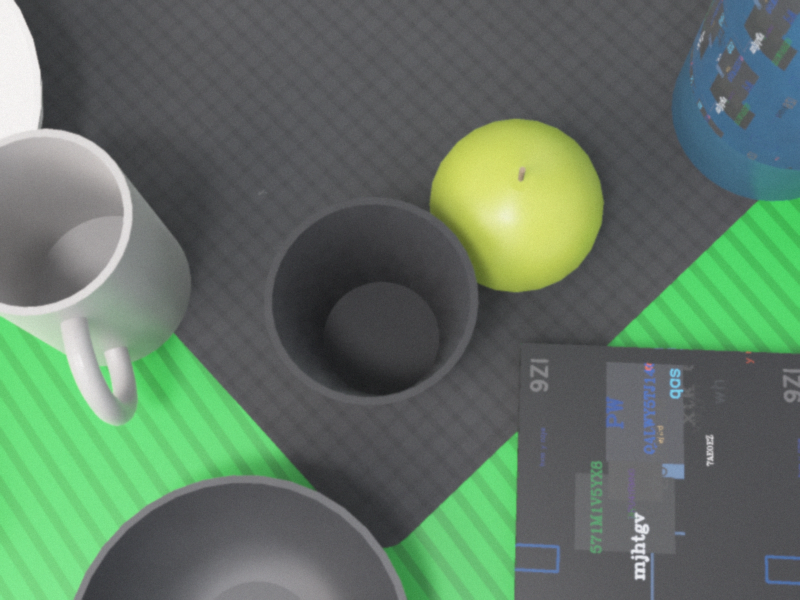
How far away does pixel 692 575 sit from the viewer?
18.09 inches

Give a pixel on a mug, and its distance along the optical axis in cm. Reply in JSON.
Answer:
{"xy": [72, 248], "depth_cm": 51.2}

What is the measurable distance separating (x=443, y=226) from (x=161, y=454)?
166mm

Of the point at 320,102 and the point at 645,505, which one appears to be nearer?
the point at 645,505

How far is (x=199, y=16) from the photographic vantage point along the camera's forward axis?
54.3 cm

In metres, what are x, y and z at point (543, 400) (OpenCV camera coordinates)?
(0.061, 0.043, 0.479)

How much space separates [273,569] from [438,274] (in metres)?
0.14

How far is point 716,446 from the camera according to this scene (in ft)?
1.55

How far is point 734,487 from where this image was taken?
46.7 centimetres

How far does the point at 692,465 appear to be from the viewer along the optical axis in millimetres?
470

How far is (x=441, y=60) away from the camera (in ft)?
1.75

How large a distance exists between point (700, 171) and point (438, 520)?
0.20 meters

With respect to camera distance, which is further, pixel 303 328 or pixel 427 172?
pixel 427 172

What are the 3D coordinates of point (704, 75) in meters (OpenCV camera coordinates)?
(0.125, -0.092, 0.461)

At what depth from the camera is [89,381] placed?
0.42 m

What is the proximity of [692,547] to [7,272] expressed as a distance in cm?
30.7

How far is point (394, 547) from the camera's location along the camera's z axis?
0.48 meters

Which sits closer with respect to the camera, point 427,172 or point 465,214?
point 465,214
